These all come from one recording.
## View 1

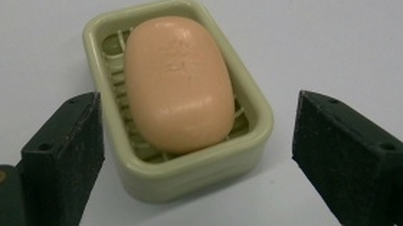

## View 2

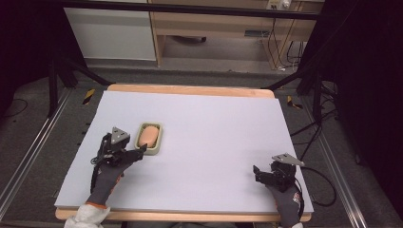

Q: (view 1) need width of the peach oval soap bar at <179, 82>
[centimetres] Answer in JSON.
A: {"estimate_cm": 5.6}
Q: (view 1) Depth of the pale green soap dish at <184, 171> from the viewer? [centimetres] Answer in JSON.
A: {"estimate_cm": 14.8}
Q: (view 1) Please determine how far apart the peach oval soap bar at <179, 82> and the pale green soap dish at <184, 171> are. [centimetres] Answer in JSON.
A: {"estimate_cm": 4.4}
